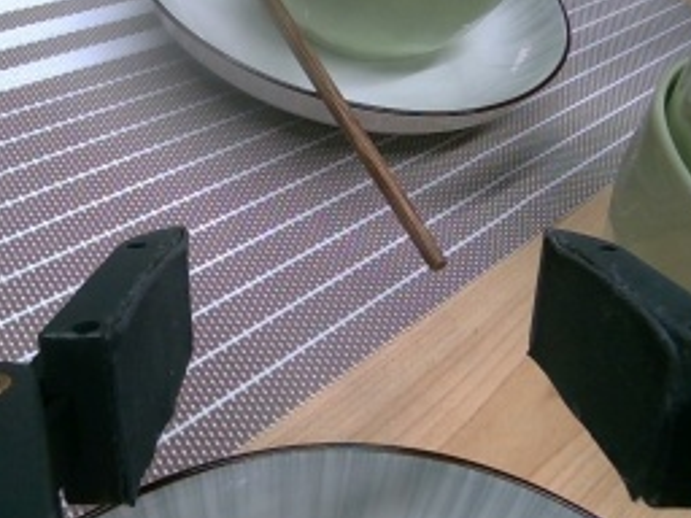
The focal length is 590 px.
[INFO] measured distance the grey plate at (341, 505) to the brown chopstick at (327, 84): 4.7 inches.
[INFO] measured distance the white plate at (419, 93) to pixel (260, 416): 5.7 inches.
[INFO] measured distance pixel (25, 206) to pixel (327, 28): 4.9 inches.
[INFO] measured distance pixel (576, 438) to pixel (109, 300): 5.6 inches.
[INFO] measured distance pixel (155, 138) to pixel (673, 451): 7.0 inches.
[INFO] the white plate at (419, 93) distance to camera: 9.3 inches.
